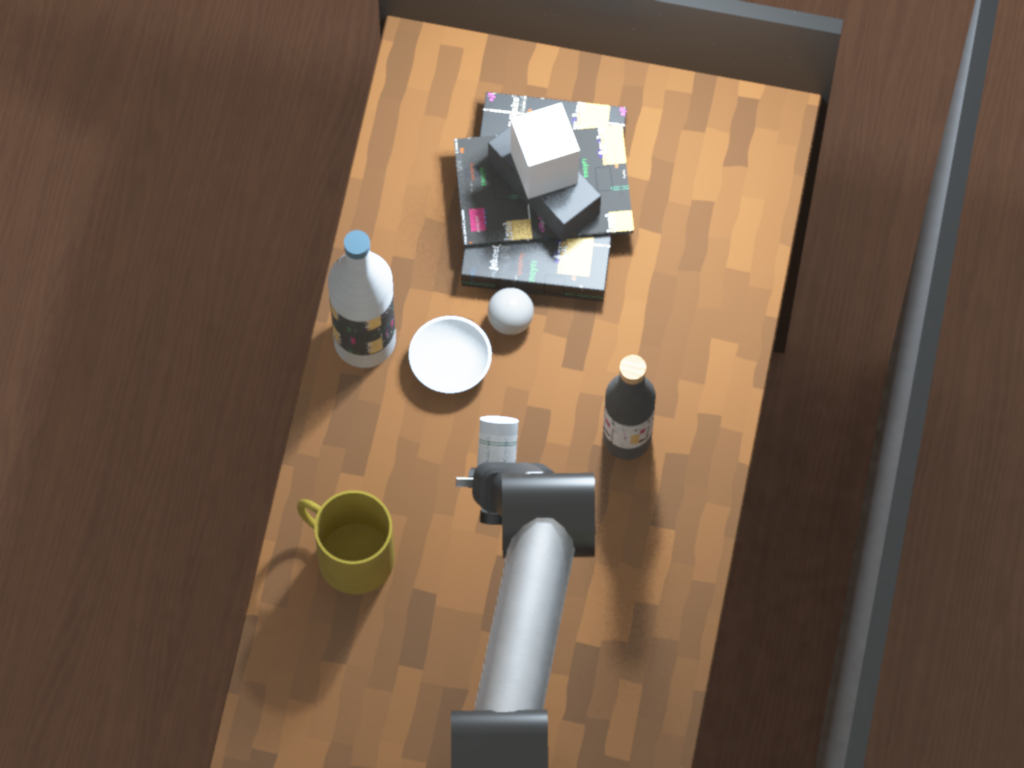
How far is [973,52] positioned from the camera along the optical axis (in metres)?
4.594

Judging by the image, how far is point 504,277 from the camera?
16.385 feet

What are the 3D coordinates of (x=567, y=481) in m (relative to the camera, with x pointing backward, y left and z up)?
(-4.406, -0.060, -0.105)

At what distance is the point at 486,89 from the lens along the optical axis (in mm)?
5128

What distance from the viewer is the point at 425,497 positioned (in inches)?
194.13

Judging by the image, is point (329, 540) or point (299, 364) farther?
point (299, 364)

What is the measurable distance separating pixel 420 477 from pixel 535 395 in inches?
6.90

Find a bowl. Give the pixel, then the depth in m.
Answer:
(450, 354), 4.994 m

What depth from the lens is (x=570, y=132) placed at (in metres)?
4.886

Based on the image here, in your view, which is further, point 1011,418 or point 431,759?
point 1011,418

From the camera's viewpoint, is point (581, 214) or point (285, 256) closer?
point (581, 214)

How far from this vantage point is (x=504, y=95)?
5083 mm

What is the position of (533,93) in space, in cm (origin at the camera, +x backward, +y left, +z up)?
(-512.6, -2.7, 36.5)

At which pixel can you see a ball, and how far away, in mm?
(510, 311), 4960 mm

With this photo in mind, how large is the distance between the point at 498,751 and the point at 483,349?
891 mm

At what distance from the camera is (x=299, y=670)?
4.852m

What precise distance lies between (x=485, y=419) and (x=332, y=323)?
1.112ft

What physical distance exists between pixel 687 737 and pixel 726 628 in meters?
0.973

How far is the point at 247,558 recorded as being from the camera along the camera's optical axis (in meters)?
5.825
